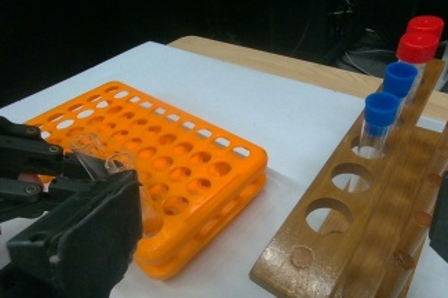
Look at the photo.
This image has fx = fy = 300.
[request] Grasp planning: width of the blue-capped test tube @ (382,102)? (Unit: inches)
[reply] 0.5 in.
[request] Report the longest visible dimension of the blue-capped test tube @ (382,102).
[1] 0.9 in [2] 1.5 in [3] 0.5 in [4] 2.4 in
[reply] 2
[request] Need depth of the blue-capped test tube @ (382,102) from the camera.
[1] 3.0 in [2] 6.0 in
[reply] 2
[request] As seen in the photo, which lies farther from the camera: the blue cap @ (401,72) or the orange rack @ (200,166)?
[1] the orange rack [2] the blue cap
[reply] 1
